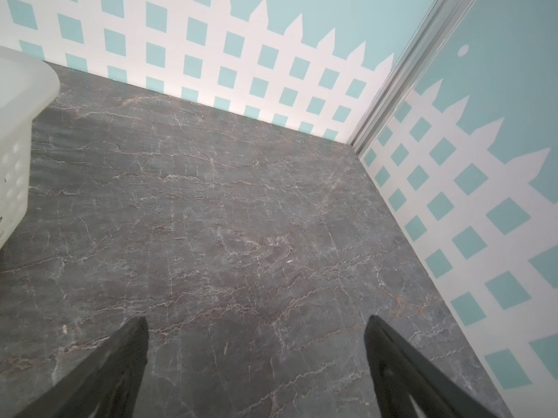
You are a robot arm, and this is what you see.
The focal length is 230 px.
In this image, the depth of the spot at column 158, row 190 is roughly 23.8 centimetres.
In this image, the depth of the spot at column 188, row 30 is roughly 34.6 centimetres.
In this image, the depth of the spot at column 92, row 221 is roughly 19.0 centimetres.
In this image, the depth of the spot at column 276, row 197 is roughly 30.5 centimetres.
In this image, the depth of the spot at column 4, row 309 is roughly 13.4 centimetres.
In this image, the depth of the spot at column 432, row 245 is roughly 37.5 centimetres.
